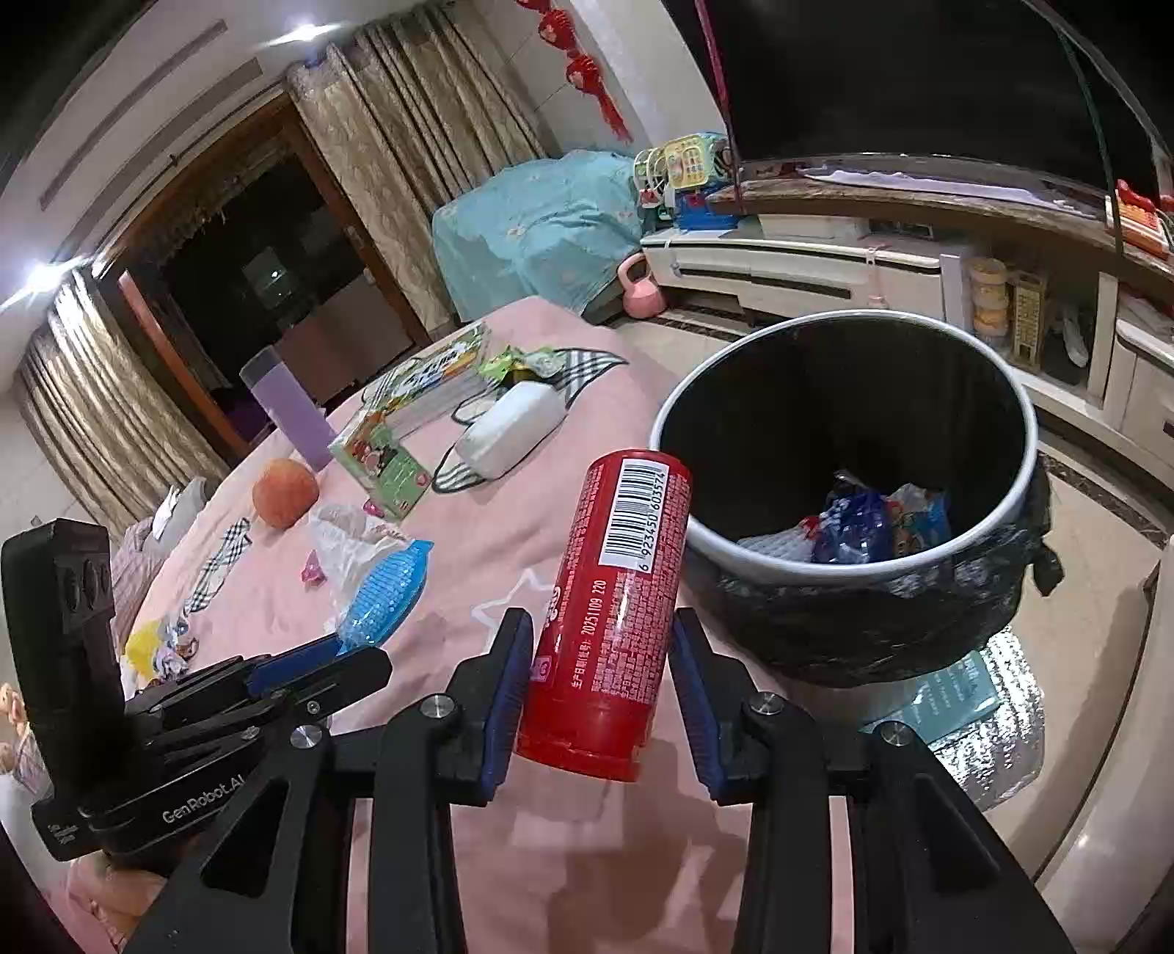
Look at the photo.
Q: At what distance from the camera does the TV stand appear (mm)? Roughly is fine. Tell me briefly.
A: I'd say 814 mm.
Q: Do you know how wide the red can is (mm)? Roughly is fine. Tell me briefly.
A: About 30 mm.
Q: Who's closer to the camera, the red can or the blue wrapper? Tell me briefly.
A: Going with the red can.
